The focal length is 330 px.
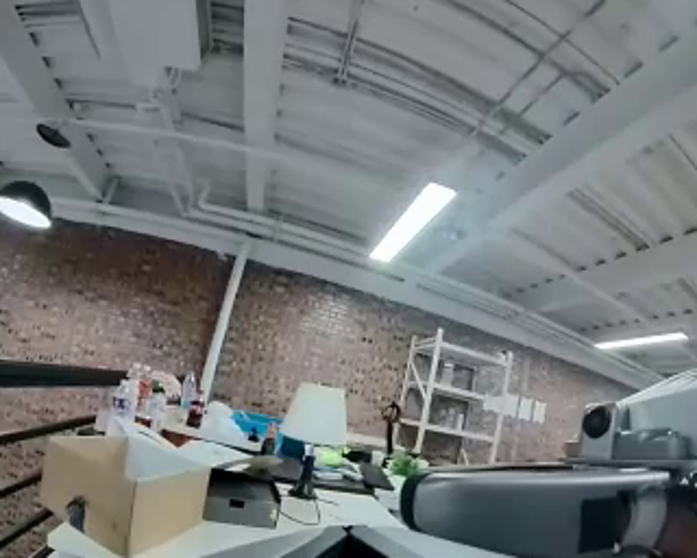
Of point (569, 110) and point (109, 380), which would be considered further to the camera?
point (569, 110)

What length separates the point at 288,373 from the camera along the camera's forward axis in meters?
3.380

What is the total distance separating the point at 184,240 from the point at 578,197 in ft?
12.558

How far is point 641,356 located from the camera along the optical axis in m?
4.603

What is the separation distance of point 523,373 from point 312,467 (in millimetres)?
4236

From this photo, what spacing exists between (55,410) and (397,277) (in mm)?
4224

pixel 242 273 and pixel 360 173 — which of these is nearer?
pixel 360 173

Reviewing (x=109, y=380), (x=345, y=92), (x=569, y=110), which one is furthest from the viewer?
(x=345, y=92)

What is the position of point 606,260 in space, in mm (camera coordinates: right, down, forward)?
(2707, -333, 3062)

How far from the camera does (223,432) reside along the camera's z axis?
3.781 feet

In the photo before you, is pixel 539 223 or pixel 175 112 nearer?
pixel 175 112

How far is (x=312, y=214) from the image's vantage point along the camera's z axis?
12.439ft

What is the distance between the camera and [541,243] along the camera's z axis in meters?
3.207

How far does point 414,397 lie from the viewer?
363.0cm

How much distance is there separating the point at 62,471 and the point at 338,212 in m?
3.429

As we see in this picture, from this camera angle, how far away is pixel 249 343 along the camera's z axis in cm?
336.5

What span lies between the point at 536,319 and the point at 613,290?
3.796ft

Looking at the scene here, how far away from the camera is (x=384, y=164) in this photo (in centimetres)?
281.8

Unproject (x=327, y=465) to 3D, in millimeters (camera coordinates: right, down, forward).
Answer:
(-98, 882, 1392)

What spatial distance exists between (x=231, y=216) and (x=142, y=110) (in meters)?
1.356

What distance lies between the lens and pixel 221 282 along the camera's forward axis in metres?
3.512

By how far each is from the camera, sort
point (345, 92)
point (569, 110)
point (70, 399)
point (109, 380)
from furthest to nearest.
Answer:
point (70, 399)
point (345, 92)
point (569, 110)
point (109, 380)

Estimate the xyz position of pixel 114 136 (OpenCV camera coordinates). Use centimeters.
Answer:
(-223.0, -151.8, 284.6)
